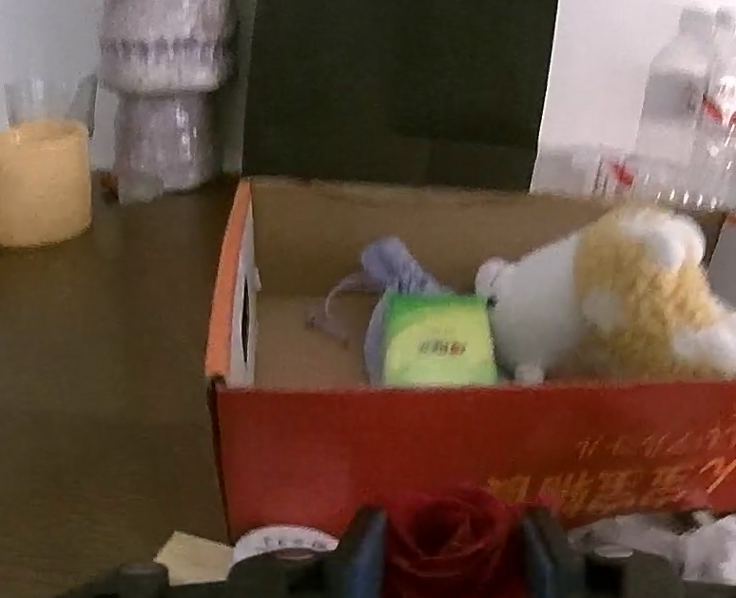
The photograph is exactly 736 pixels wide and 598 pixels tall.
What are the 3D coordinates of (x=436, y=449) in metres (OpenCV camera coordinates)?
(0.022, 0.048, 0.223)

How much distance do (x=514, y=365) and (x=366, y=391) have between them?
145mm

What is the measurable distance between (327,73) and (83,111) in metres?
0.22

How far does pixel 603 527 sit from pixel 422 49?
44.6 centimetres

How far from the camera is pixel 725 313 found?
0.29 meters

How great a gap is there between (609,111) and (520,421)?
578 mm

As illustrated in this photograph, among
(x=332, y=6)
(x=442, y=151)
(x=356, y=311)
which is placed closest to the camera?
(x=356, y=311)

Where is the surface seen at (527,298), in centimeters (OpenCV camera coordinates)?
(7.4, -0.1, 32.6)

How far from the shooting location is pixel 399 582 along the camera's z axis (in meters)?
0.13

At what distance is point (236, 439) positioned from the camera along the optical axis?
0.698 ft

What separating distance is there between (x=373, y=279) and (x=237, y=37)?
0.36 metres

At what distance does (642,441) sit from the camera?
0.766 ft

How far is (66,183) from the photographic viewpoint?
50.3cm

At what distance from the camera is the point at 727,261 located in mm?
449

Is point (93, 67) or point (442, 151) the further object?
point (93, 67)

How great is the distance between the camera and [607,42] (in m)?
0.68

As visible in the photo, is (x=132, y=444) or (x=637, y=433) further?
(x=132, y=444)

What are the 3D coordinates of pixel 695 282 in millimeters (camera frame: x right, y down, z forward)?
(143, -9, 288)

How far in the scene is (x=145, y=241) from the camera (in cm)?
52.1

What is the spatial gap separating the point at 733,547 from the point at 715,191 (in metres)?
0.51

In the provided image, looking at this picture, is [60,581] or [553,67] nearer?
[60,581]

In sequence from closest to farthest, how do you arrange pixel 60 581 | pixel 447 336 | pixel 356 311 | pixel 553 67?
1. pixel 60 581
2. pixel 447 336
3. pixel 356 311
4. pixel 553 67

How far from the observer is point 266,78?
22.92 inches
